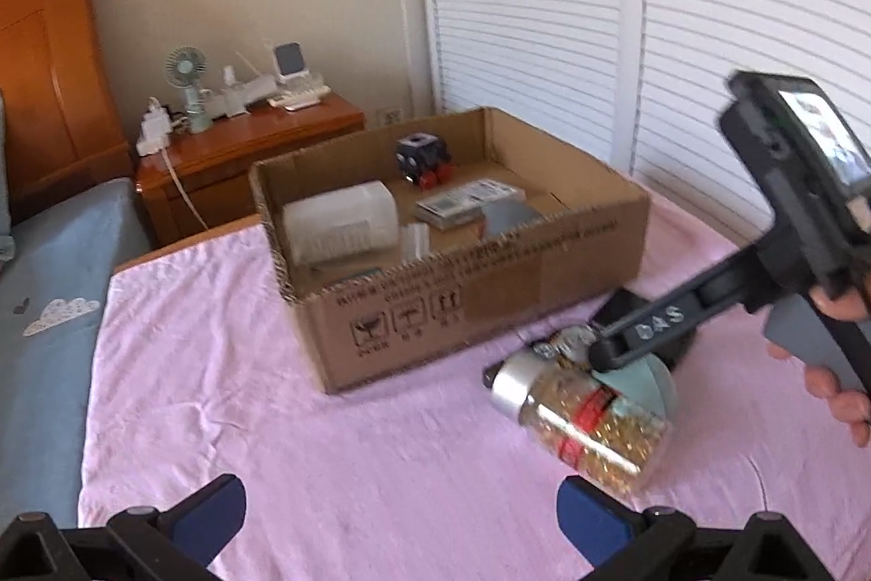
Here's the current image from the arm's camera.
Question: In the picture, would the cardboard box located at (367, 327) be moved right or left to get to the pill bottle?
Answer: Right.

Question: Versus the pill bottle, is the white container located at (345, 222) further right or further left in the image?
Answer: Left.

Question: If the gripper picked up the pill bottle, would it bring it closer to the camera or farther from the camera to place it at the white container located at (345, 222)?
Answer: Farther.

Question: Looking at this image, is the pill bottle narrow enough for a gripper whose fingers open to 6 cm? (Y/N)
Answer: Y.

